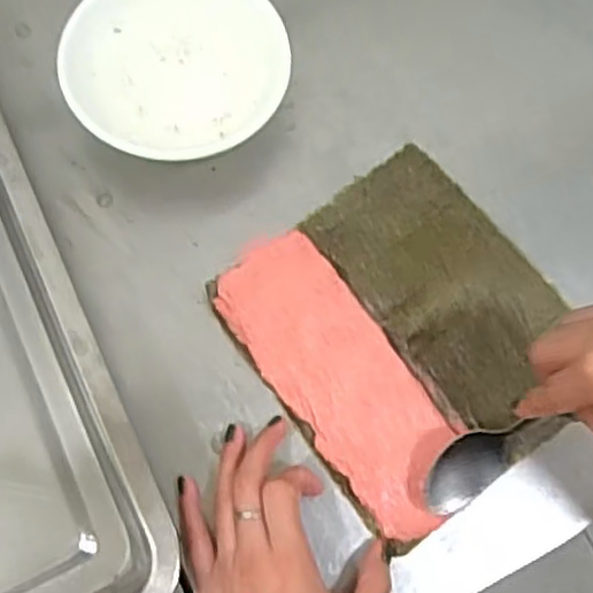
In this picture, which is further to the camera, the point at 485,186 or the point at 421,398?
the point at 485,186

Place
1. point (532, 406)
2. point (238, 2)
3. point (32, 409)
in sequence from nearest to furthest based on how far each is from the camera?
point (532, 406), point (32, 409), point (238, 2)

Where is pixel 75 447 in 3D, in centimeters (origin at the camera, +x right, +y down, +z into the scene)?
(-13.1, 8.9, 45.6)

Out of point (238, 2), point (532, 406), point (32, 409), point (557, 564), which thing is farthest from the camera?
point (557, 564)

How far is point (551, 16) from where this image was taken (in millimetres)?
570

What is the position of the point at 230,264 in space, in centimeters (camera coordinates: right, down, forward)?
(-4.2, -2.0, 49.1)

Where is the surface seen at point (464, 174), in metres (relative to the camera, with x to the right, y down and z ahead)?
(0.114, -0.083, 0.524)

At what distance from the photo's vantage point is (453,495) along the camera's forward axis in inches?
16.98

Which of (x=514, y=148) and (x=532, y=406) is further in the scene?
(x=514, y=148)

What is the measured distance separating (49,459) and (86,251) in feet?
0.425

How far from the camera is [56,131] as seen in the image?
0.521 metres

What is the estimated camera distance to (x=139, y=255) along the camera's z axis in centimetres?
49.2

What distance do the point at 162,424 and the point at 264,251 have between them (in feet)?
0.413

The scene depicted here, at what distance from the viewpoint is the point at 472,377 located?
48.0 cm

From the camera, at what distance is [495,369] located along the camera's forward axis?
0.482 meters

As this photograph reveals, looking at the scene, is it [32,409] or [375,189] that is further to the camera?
[375,189]

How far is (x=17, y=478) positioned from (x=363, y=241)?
25.5cm

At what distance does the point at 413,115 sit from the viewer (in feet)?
1.764

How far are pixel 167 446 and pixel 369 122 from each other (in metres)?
0.257

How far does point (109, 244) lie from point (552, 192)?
0.299m

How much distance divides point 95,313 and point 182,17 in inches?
8.14

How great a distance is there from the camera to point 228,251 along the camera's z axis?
494 mm

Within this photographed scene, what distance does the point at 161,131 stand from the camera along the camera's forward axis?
1.655 ft
